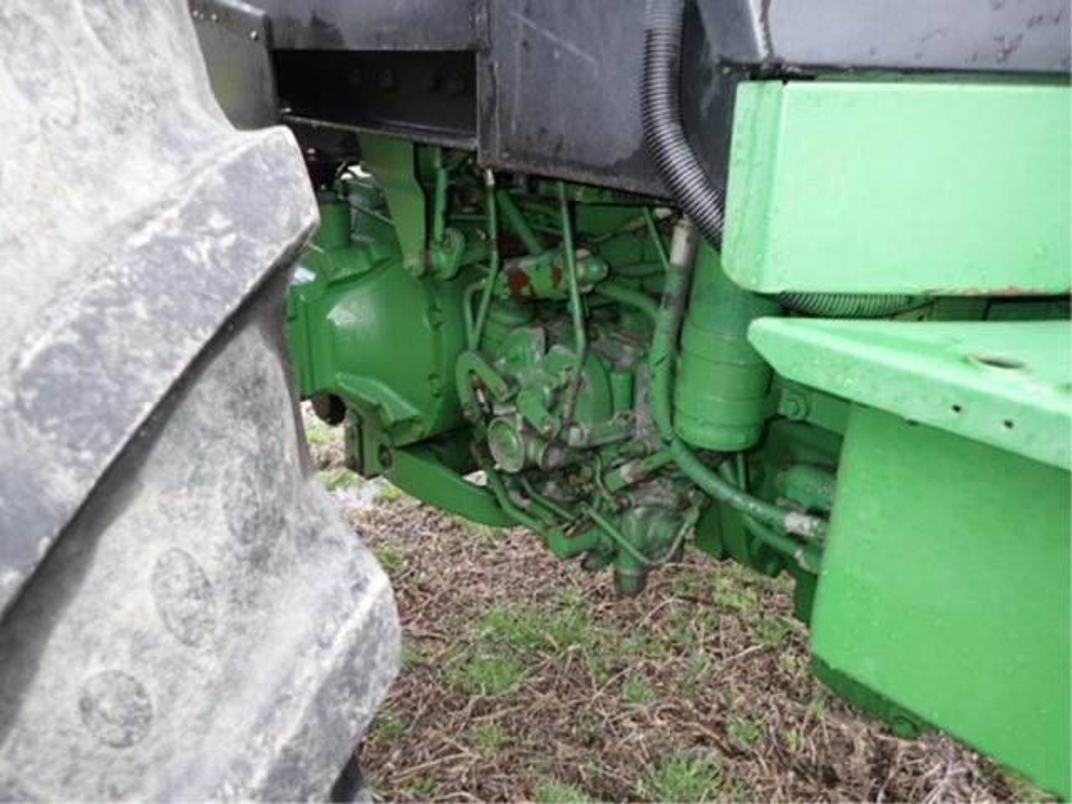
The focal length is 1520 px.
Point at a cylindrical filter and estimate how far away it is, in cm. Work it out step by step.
Location: (721, 362)
Opposite edges: (709, 243), (722, 451)
Size in the image = √((722 - 709)² + (451 - 243)²) = 208 px
True size ≈ 25.0 cm
Depth = focal length × true size / size in the image = 1520 × 25.0 / 208 = 182.7 cm
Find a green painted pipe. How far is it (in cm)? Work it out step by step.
Location: (665, 406)
Opposite edges: (679, 221), (762, 523)
Size in the image = √((762 - 679)² + (523 - 221)²) = 313 px
True size ≈ 39.4 cm
Depth = focal length × true size / size in the image = 1520 × 39.4 / 313 = 191.3 cm
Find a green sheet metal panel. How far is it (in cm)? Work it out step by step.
Location: (901, 188)
Opposite edges: (727, 188), (1066, 188)
Size in the image = 1066 - 727 = 339 px
True size ≈ 31.0 cm
Depth = focal length × true size / size in the image = 1520 × 31.0 / 339 = 139.0 cm
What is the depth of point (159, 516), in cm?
130.0
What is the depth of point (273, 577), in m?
1.38
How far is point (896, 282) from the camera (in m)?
1.41
